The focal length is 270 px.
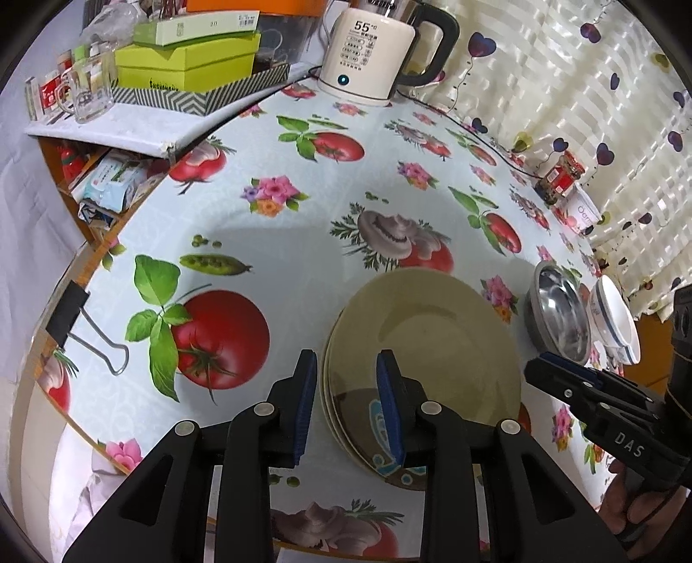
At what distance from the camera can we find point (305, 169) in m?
0.249

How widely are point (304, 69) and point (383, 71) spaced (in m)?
0.228

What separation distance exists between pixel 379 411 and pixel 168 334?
14.0 centimetres

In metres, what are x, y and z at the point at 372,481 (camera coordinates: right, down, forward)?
(0.018, 0.120, 0.136)

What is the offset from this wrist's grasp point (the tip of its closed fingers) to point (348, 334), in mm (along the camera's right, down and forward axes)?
(3, -11, 15)

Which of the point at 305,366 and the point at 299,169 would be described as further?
the point at 299,169

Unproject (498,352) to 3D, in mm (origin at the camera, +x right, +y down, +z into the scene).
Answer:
(112, 45, 167)

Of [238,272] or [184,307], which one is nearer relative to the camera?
[184,307]

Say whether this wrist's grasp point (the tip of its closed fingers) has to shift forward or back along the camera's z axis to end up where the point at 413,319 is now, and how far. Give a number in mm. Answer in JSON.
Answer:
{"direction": "forward", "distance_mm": 34}

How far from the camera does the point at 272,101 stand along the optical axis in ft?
1.012

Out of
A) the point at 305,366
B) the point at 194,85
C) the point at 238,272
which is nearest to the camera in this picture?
the point at 305,366

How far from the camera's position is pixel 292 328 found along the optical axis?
0.172 meters

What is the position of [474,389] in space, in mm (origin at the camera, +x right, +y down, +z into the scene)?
(85, 64, 151)

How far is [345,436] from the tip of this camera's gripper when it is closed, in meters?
0.040

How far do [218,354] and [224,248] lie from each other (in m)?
0.080

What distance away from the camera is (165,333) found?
0.145 m

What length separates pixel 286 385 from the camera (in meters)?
0.090

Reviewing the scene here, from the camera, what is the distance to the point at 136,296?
148 mm

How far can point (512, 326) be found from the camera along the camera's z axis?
231 millimetres

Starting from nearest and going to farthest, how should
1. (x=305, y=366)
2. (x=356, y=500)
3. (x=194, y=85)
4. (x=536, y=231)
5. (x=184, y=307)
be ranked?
(x=305, y=366), (x=356, y=500), (x=184, y=307), (x=194, y=85), (x=536, y=231)

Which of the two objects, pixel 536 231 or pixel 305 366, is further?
pixel 536 231

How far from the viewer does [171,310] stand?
15.3 centimetres

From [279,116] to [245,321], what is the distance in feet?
0.925

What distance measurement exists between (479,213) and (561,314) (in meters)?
0.172

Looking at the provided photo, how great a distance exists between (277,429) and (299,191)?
0.694 ft

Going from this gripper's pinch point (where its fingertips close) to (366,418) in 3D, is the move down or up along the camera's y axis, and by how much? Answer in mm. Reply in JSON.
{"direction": "down", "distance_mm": 31}

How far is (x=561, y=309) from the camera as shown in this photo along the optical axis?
253 mm
